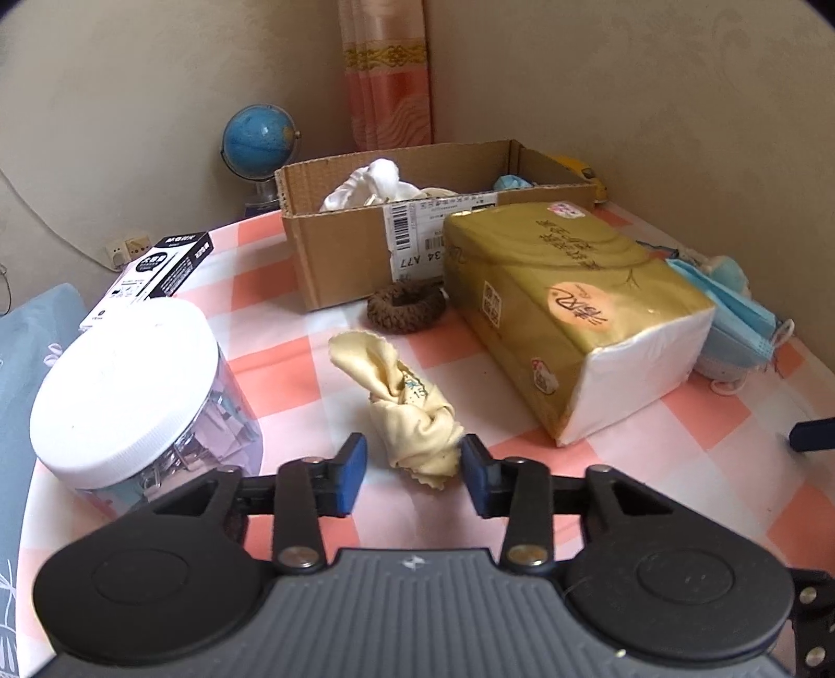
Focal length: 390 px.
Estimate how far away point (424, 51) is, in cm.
66.2
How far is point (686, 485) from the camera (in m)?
0.142
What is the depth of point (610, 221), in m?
0.355
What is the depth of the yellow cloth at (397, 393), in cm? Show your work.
Actual size ≈ 6.8 cm
Endpoints: (362, 331), (446, 479)
Size in pixels = √((446 − 362)² + (479 − 331)²) = 170 px
Depth = focal length × actual size ÷ size in pixels = 390 × 6.8 ÷ 170 = 15.6 cm
